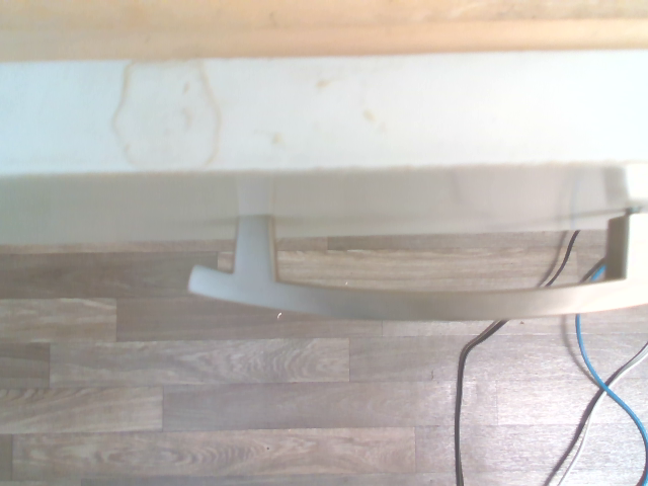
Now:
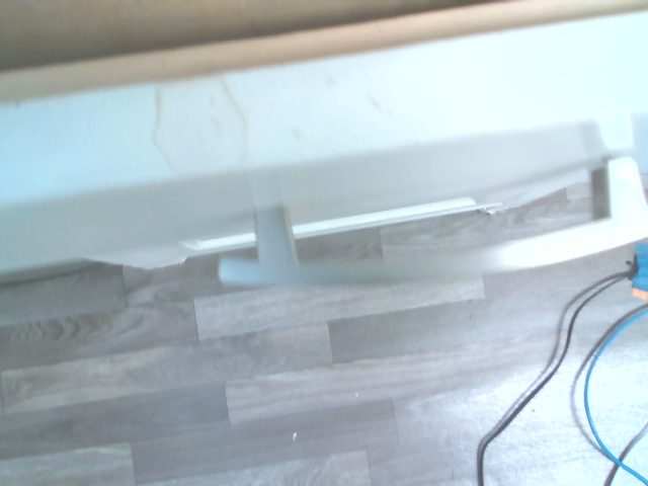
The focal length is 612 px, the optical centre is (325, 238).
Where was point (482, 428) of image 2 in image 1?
[468, 334]
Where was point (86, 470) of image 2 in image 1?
[70, 319]
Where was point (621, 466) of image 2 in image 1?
[606, 391]
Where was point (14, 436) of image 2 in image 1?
[4, 277]
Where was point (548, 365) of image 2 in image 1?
[543, 279]
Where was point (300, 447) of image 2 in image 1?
[283, 326]
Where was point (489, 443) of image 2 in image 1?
[472, 350]
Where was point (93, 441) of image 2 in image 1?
[81, 293]
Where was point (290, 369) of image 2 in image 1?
[283, 249]
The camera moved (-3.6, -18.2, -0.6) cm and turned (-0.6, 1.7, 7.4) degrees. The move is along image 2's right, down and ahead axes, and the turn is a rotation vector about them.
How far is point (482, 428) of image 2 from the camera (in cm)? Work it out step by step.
In image 1: (468, 334)
Lens distortion: small
Without the rotation = (468, 334) rotated by (0.6, -1.7, -7.4) degrees = (459, 309)
Disparity in y = 309 - 428 = -119 px
Pixels from centre = 309 - 238 = 71 px
Depth = (focal length · move down - pixels from centre · move ahead) / disparity = (612 · (-18.2) - 71 · (-0.6)) / (-119) = (-11138.4 - (-42.6)) / (-119) = -11095.8 / (-119) = 93.2 cm
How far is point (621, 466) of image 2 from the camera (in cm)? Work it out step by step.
In image 1: (606, 391)
Lens distortion: small
Without the rotation = (606, 391) rotated by (0.6, -1.7, -7.4) degrees = (600, 347)
Disparity in y = 347 - 466 = -119 px
Pixels from centre = 347 - 238 = 109 px
Depth = (focal length · move down - pixels from centre · move ahead) / disparity = (612 · (-18.2) - 109 · (-0.6)) / (-119) = (-11138.4 - (-65.4)) / (-119) = -11073 / (-119) = 93.1 cm
